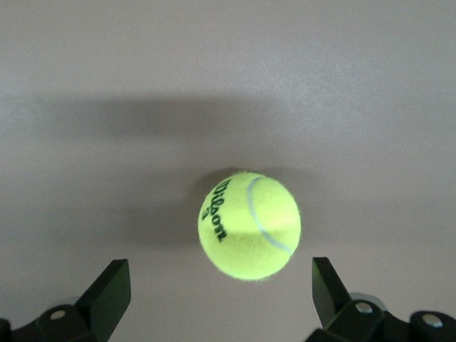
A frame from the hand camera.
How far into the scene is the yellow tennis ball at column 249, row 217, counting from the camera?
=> 18.2 cm
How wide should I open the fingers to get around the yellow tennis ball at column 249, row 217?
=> 6.6 cm
